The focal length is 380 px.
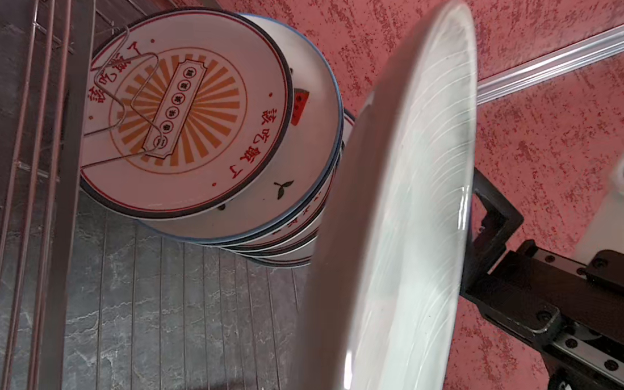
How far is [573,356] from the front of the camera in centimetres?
21.6

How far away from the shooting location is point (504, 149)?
0.790 meters

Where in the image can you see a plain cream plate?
(395,240)

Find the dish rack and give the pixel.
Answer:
[65, 210]

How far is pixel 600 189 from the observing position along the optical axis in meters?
0.708

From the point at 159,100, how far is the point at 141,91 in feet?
0.062

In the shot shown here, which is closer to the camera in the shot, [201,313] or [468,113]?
[468,113]

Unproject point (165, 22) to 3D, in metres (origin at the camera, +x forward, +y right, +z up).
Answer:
(0.324, -0.127, 0.138)

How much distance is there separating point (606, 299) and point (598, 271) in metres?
0.015

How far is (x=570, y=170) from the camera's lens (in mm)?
734

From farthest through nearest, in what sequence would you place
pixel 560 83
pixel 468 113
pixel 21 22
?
pixel 560 83, pixel 21 22, pixel 468 113

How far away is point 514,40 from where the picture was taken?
2.351 ft

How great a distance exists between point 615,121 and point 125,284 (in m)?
0.850

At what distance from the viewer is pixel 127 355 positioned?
1.002ft

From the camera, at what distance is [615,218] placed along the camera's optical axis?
0.835ft

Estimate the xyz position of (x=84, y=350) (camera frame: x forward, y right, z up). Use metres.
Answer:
(0.272, -0.166, -0.106)

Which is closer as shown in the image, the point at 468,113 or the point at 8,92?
the point at 468,113

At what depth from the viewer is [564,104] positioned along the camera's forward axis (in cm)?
77.1

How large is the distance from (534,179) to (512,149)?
68mm
